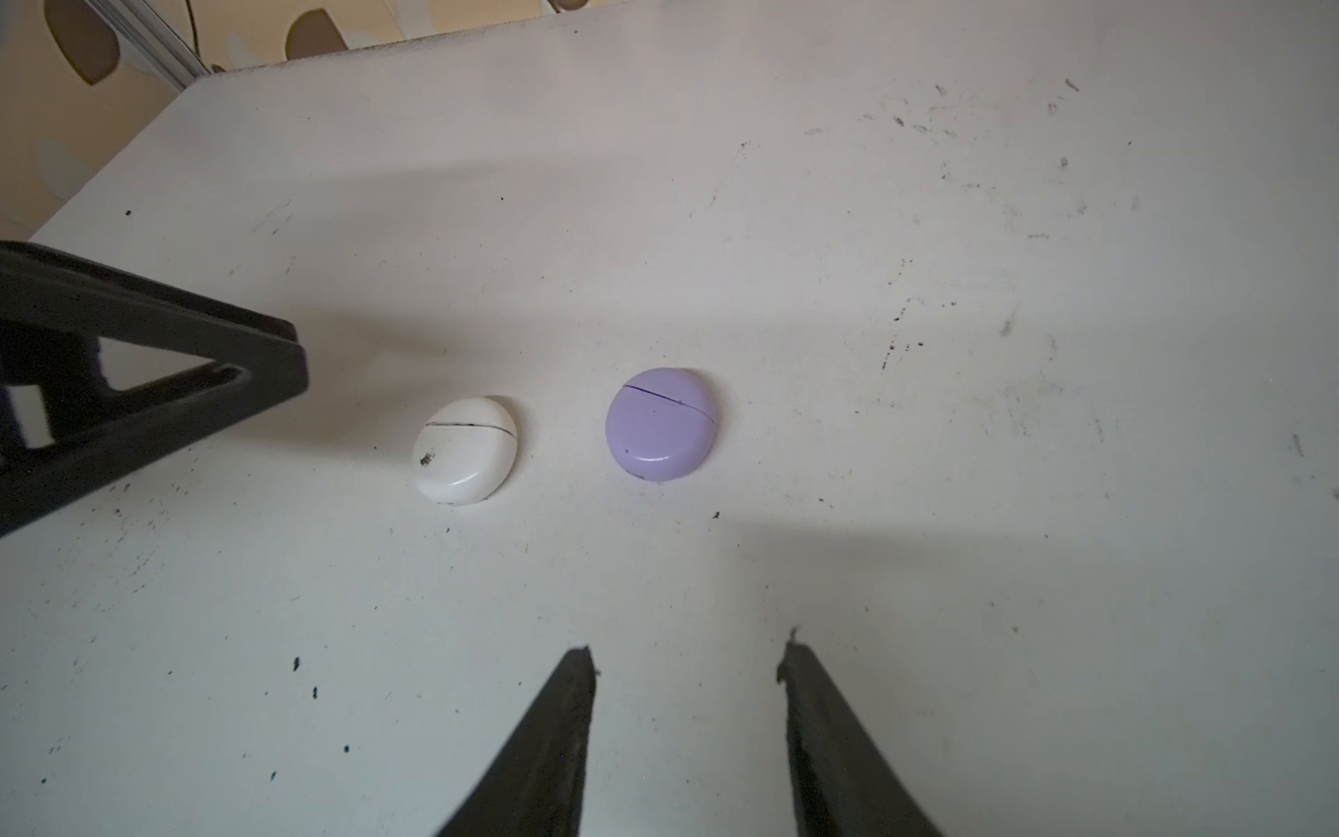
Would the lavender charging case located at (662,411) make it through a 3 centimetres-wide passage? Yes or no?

No

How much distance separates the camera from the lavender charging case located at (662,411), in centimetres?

20.2

